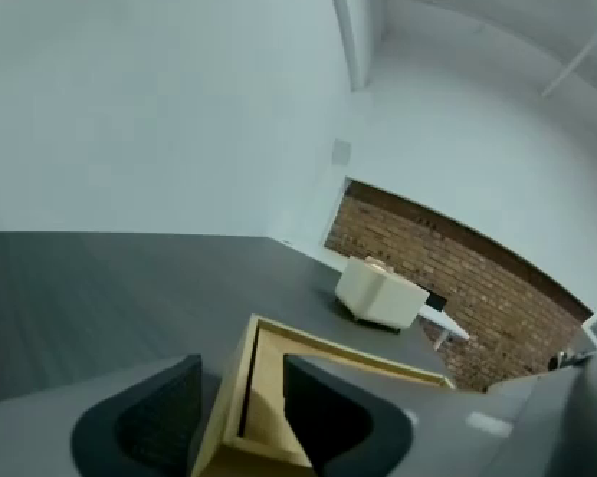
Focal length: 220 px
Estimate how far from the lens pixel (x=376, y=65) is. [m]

1.693 meters.

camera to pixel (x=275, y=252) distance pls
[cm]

84.6 centimeters.

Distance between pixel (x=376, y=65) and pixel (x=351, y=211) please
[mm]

1343 millimeters.

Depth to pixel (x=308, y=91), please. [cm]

93.6 centimeters.

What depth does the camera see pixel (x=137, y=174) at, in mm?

368 millimeters.

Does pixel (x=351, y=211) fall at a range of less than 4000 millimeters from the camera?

Yep.

